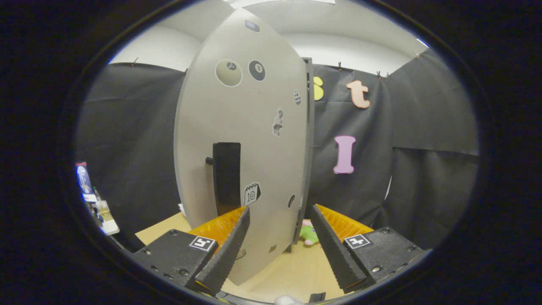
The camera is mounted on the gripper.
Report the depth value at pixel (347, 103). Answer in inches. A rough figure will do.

34 in.

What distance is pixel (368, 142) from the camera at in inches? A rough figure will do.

34 in.

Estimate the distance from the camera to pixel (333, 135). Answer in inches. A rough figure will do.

36 in.

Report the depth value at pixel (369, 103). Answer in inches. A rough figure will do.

32 in.

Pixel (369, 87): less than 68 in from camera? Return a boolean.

True

